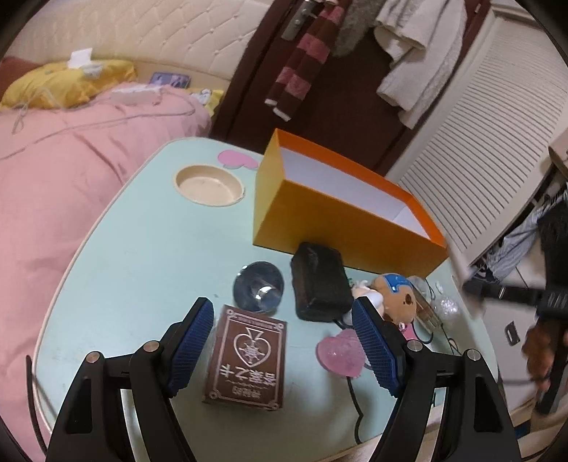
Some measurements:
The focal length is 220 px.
The distance from the camera to the brown card box at (x=248, y=354) is 9.7 cm.
The orange box at (x=341, y=227) sits 17.7 cm from the camera.
The distance from the camera to the dark door at (x=341, y=96) exceeds that to the pink heart at (x=343, y=352) by 58.5 cm.
The mint table at (x=138, y=256) appears at a camera distance of 13.2 cm.
